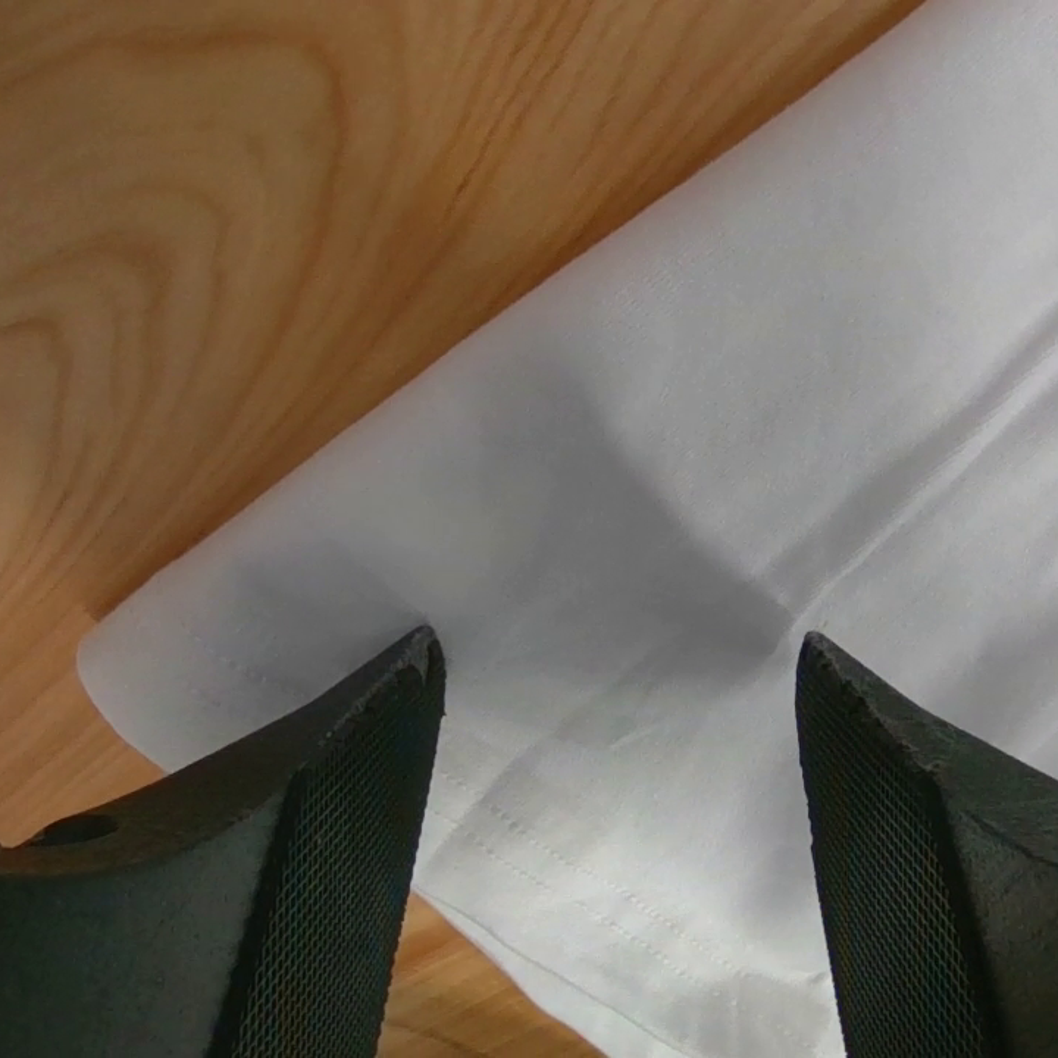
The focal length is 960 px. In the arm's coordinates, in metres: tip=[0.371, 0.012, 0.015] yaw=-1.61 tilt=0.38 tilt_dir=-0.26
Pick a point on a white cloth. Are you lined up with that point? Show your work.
White cloth: pixel (1035, 391)
Where the gripper would land: (611, 632)
Gap right in the picture ~ 0.063 m
Gap up in the picture ~ 0.040 m
Picture right, in the arm's axes = (cos(yaw), sin(yaw)) = (cos(-1.61), sin(-1.61)) = (-0.039, -0.999)
Picture up, in the arm's axes = (-sin(yaw), cos(yaw)) = (0.999, -0.039)
Move = gap right * picture right + gap up * picture up = 0.063 * (-0.039, -0.999) + 0.040 * (0.999, -0.039) = (0.038, -0.064) m
Target = tip + move = (0.371, 0.012) + (0.038, -0.064) = (0.409, -0.052) m
Length of the move = sqrt(0.038**2 + (-0.064)**2) = 0.074 m
Lined up (within 0.02 m)? 0.074 >= 0.02, so no
